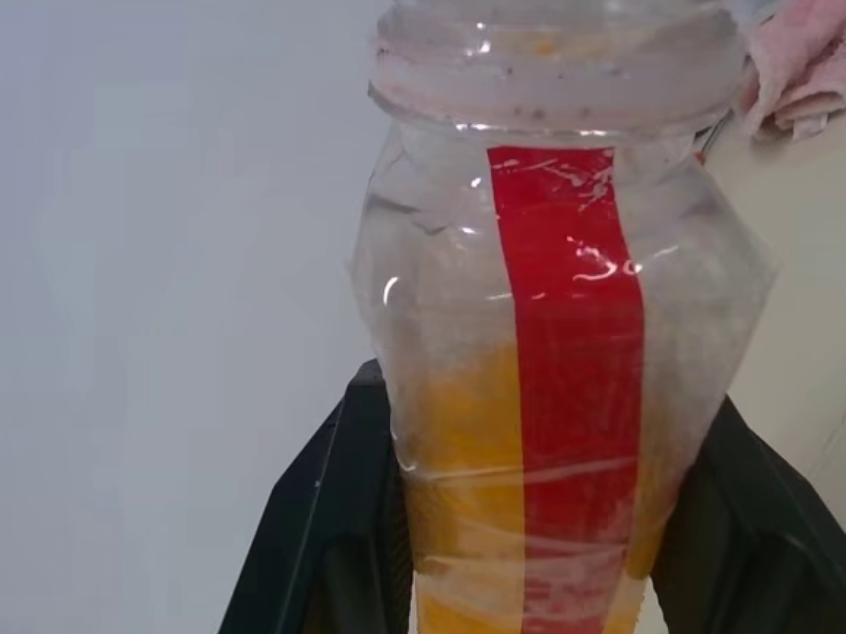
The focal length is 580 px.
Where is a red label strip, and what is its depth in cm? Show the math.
Location: (573, 272)
Endpoints: (521, 406), (641, 399)
Size in the image = sqrt((641 - 521)^2 + (406 - 399)^2) = 120 px
True size: about 1.2 cm
Distance = focal length * true size / size in the image = 580 * 1.2 / 120 = 5.8 cm
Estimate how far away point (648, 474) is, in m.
0.063
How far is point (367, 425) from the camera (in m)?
0.067
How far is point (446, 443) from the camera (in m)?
0.061
